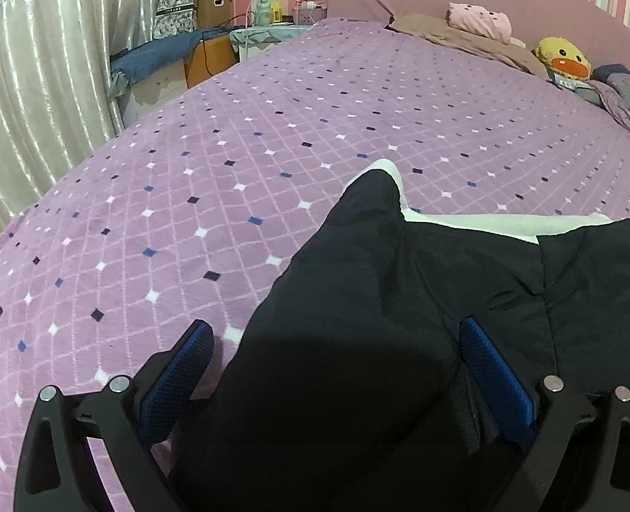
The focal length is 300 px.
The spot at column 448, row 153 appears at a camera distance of 22.8 centimeters.
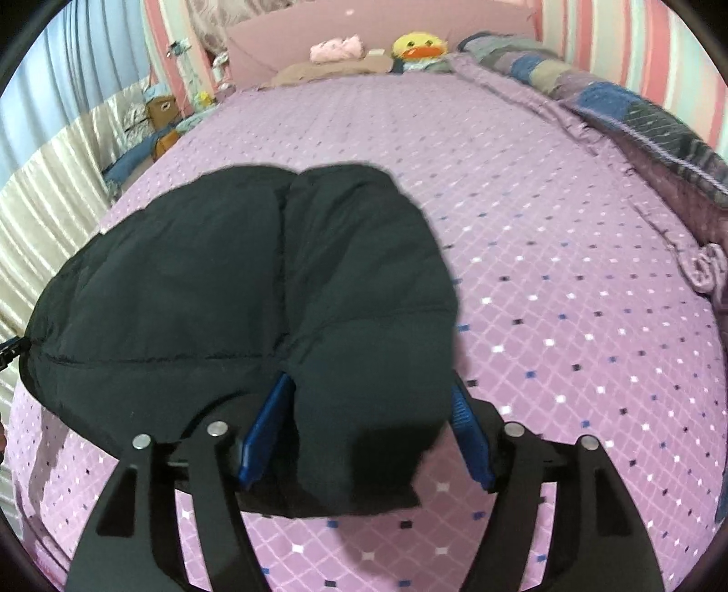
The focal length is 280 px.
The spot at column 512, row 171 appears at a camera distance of 36.8 centimeters.
